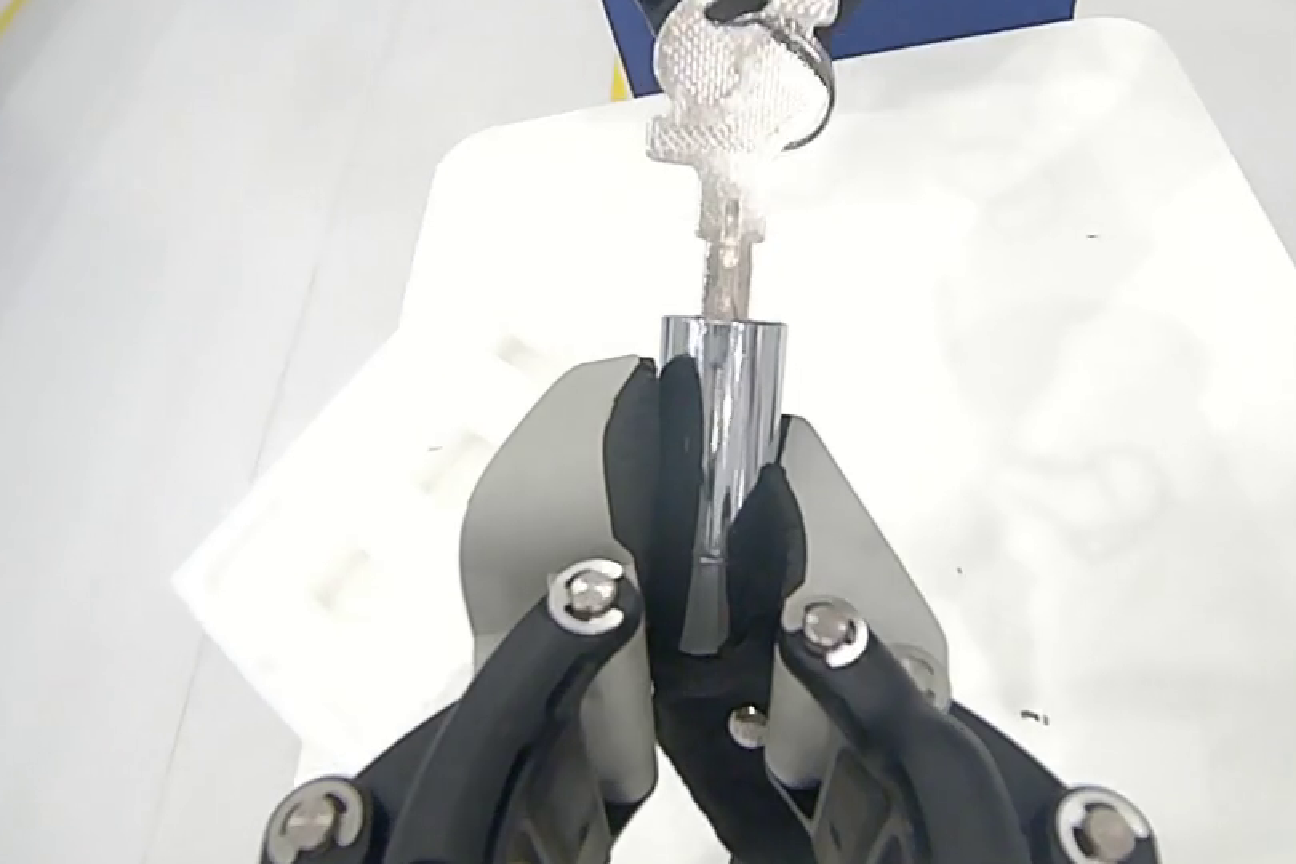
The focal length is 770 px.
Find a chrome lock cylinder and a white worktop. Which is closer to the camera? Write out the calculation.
Chrome lock cylinder: at (727, 408), depth ~ 10.7 cm
White worktop: at (1172, 536), depth ~ 38.6 cm
Comparison: 10.7 < 38.6
Closer to the camera: chrome lock cylinder
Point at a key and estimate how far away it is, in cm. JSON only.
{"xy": [740, 71], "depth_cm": 11.6}
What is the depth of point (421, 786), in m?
0.071
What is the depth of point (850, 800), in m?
0.080
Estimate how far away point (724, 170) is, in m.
0.118
